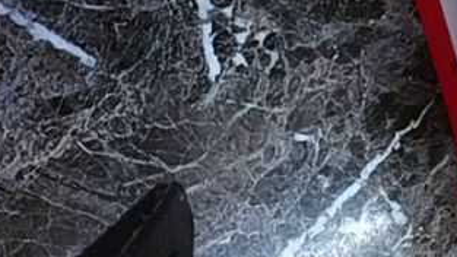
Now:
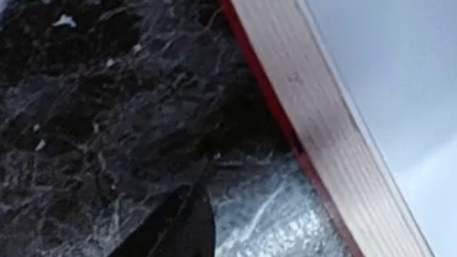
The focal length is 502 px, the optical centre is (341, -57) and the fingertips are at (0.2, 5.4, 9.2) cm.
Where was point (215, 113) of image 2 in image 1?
[411, 56]
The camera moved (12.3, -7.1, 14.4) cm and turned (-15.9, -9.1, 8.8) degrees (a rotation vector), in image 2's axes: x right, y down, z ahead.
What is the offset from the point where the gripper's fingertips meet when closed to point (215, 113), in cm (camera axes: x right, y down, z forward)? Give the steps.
In image 1: (411, 56)
Lens distortion: noticeable, but triangulation still works here
Without the rotation = (411, 56) rotated by (15.9, 9.1, -8.8) degrees = (499, -102)
Parallax in x = 499 - 215 = 284 px
Pixels from centre = 499 - 341 = 158 px
Depth = (focal length * move right - pixels from centre * move ahead) / parallax = (502 * 12.3 - 158 * 14.4) / 284 = (6174.6 - 2275.2) / 284 = 3899.4 / 284 = 13.7 cm
Right of the camera ≈ -3.7 cm
Down from the camera ≈ 4.9 cm
From the fingertips = (right, down, depth) - fingertips = (-3.7, 4.9, 13.7) - (0.2, 5.4, 9.2) = (-3.9, -0.5, 4.5) cm
Between the fingers? no
